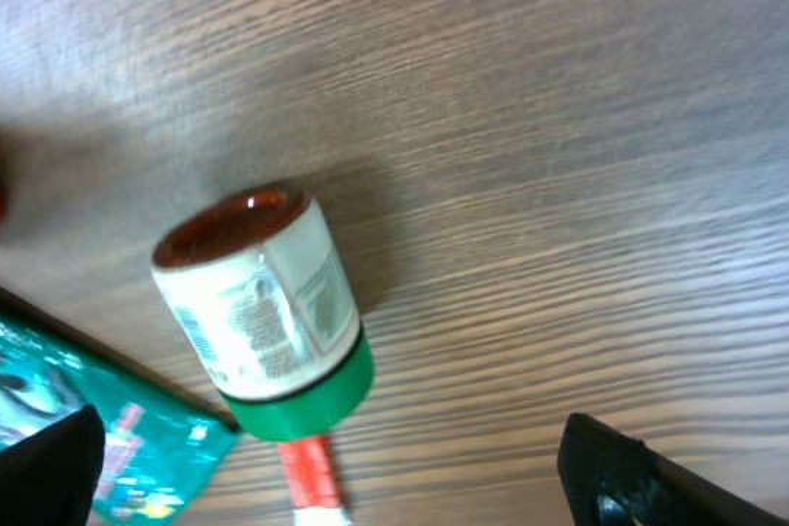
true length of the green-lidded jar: 10.4 cm
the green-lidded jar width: 6.0 cm
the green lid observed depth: 17.4 cm
